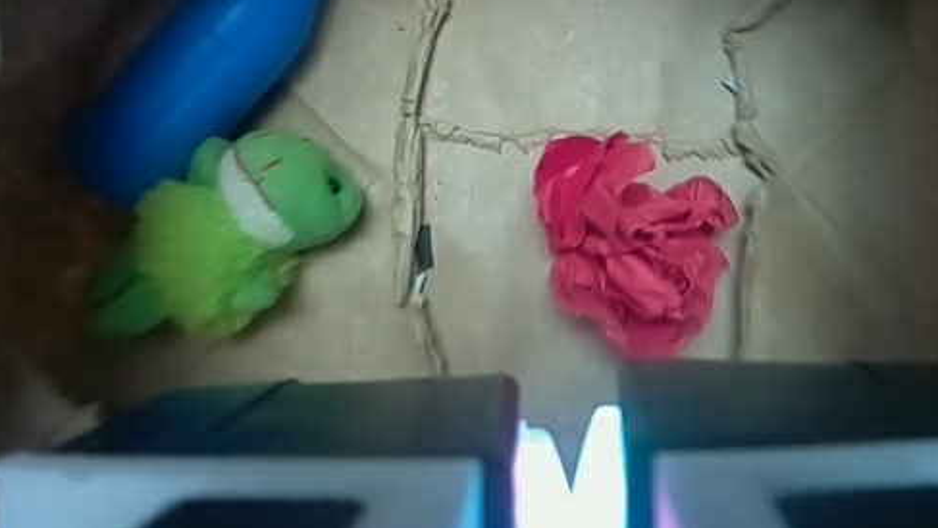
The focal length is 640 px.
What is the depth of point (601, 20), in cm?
20.1
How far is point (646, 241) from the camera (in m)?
0.183
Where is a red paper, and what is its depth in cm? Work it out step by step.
Position in the image: (638, 266)
Edges: (536, 193), (713, 292)
Span in pixels = √((713 − 536)² + (292 − 193)²) = 203 px
Physical span ≈ 5.9 cm
Depth = focal length × physical span / span in pixels = 640 × 5.9 / 203 = 18.6 cm
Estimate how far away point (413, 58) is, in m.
0.198
